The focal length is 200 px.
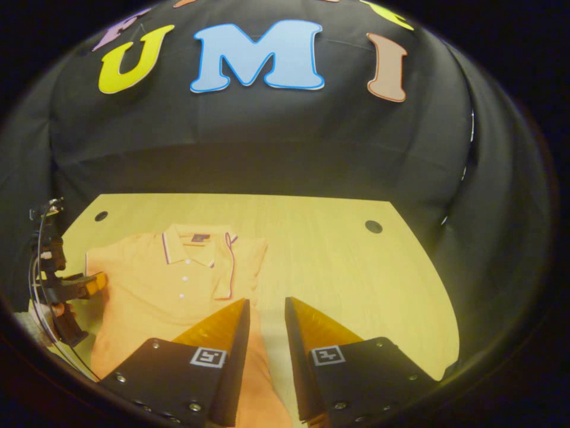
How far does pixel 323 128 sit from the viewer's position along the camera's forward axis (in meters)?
0.492

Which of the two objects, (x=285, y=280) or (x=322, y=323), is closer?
(x=322, y=323)

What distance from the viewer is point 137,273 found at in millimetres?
297

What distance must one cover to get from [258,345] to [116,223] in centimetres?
56.7

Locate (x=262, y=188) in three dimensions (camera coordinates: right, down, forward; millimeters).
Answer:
(-72, -94, 601)

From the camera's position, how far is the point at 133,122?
1.388 ft

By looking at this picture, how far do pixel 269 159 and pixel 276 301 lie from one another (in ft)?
1.418

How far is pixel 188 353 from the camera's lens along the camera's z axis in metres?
0.054

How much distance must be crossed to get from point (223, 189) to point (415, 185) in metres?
0.682

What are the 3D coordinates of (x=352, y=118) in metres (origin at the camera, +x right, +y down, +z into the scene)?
(0.207, -0.318, 0.473)

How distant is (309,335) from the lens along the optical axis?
0.291 feet

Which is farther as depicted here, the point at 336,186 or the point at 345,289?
the point at 336,186

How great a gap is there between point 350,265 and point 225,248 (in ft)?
0.912

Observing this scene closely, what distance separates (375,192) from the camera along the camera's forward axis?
62.8 centimetres

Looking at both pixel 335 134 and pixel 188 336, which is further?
pixel 335 134

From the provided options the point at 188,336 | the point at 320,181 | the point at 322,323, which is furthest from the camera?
the point at 320,181

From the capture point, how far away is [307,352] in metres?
0.071

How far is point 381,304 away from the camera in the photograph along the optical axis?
0.986 ft

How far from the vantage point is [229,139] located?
0.495 meters

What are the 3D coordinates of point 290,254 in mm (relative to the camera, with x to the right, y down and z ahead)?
(13, 100, 411)

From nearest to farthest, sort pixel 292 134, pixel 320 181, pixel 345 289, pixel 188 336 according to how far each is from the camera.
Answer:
pixel 188 336, pixel 345 289, pixel 292 134, pixel 320 181

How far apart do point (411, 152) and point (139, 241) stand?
865 millimetres

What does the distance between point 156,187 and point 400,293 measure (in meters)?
0.809
